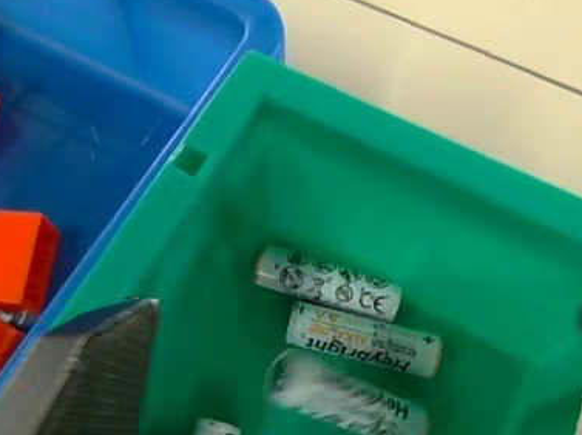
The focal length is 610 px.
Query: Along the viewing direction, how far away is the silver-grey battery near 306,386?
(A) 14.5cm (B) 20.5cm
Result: B
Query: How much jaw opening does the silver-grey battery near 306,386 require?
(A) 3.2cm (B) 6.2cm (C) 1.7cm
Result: C
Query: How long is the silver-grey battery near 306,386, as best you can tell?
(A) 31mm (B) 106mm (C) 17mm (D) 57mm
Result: D
